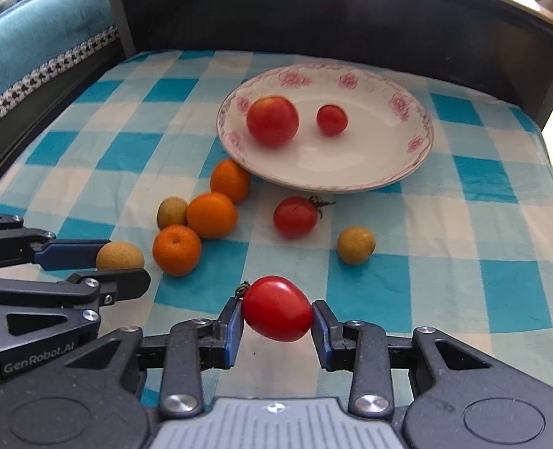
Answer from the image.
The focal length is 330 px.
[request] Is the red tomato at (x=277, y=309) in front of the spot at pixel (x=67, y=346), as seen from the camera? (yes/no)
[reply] No.
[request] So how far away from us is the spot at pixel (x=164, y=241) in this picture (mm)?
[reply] Approximately 201 mm.
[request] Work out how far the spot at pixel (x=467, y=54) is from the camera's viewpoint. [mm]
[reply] Approximately 302 mm.
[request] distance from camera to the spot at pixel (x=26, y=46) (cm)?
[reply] Approximately 28.9 cm.
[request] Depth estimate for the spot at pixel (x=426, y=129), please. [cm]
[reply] Approximately 24.1 cm.
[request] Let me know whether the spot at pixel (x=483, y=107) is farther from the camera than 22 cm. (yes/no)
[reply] Yes.
